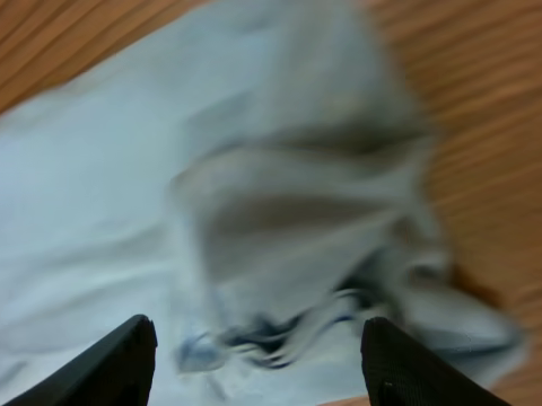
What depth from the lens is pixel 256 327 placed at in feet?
0.67

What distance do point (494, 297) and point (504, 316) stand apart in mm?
13

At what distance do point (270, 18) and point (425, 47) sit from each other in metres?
0.07

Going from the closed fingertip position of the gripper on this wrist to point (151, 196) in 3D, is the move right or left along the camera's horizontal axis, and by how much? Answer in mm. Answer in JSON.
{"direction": "left", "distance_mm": 59}

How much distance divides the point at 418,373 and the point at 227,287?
143 millimetres

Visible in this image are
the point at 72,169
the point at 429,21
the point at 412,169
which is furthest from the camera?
the point at 72,169

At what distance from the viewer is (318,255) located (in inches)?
7.32

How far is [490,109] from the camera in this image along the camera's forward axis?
15.8cm

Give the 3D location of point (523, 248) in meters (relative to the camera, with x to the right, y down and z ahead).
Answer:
(0.118, 0.022, 0.175)

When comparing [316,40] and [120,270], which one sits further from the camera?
[120,270]

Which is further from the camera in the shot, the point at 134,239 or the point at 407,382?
the point at 134,239

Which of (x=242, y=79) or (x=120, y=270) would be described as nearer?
(x=242, y=79)

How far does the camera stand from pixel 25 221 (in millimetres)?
207

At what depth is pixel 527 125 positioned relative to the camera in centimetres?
15.8

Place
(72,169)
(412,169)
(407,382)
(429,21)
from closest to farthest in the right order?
(407,382), (429,21), (412,169), (72,169)

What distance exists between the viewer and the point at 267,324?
20.1 cm

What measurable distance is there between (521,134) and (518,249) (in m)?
0.06

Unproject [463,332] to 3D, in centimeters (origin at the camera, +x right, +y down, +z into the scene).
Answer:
(9.8, 6.6, 19.0)

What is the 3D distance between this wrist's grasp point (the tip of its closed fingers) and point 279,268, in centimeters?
9.7

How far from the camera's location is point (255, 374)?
0.22 metres

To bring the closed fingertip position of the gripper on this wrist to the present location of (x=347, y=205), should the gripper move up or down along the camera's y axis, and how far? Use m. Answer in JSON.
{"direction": "up", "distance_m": 0.033}

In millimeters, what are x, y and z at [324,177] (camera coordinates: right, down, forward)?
(25, -12, 174)

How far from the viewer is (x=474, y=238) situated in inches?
6.96

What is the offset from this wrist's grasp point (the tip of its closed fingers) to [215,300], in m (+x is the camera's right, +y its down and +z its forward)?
(-0.027, 0.020, 0.107)

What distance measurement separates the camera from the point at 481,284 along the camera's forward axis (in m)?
0.18

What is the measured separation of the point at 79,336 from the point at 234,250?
126 mm

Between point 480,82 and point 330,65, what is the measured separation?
63 mm
